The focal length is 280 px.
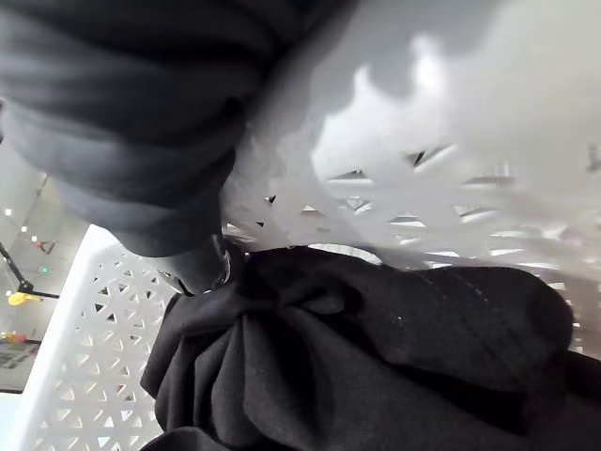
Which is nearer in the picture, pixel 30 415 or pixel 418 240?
pixel 418 240

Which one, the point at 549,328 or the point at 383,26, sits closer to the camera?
the point at 383,26

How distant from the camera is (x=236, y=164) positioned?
6.9cm

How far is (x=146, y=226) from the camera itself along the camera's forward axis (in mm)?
58

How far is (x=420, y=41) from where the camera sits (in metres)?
0.036

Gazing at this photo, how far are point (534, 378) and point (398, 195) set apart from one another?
0.052 meters

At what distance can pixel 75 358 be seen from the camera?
0.152 m

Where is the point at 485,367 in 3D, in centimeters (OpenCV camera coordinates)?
(4.4, 3.0, 6.5)

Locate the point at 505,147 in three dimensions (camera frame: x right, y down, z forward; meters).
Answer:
(0.034, -0.014, 0.046)

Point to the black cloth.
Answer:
[377, 347]

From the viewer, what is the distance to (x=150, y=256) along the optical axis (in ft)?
0.219

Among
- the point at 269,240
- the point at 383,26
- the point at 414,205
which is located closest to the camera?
the point at 383,26

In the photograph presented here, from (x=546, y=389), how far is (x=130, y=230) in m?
0.097

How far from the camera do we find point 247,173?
0.230 ft

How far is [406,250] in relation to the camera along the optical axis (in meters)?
0.076

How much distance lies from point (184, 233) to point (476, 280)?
0.071 m

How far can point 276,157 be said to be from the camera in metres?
0.063

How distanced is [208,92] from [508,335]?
0.263ft
